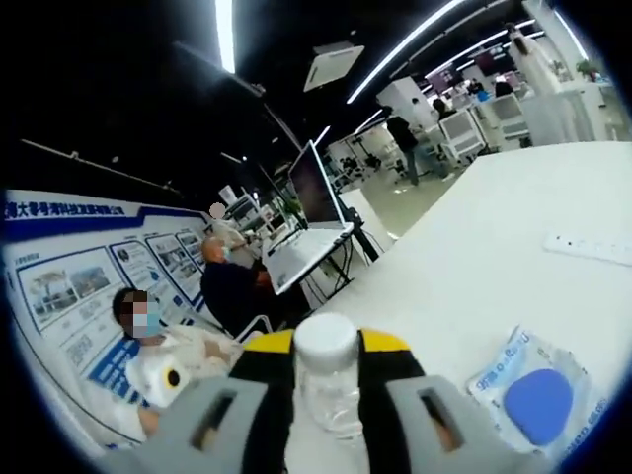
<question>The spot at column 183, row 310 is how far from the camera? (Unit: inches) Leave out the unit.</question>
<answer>73.5</answer>
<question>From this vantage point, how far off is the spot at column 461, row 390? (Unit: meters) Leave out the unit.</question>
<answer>0.169</answer>
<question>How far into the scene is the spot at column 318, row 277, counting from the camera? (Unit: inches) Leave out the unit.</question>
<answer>73.8</answer>
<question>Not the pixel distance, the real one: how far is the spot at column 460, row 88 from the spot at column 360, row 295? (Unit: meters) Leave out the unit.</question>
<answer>3.645</answer>
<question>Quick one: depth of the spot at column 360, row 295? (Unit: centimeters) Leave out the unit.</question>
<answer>51.5</answer>
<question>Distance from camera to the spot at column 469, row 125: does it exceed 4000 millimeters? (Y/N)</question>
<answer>N</answer>
